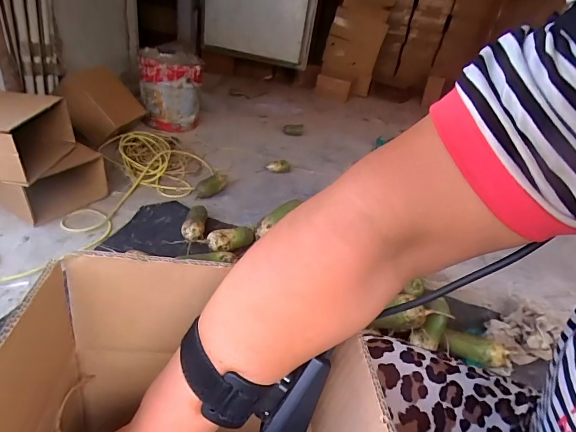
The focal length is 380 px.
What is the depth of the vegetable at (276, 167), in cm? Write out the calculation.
Edges: (265, 166), (290, 166)
Real size ≈ 9.8 cm
Size in the image = 290 - 265 = 25 px
Depth = focal length · real size / size in the image = 380 · 9.8 / 25 = 149.0 cm
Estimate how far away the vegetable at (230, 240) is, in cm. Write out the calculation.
Edges: (207, 242), (254, 236)
Real size ≈ 13.5 cm
Size in the image = √((254 - 207)² + (242 - 236)²) = 47 px
Depth = focal length · real size / size in the image = 380 · 13.5 / 47 = 109.1 cm
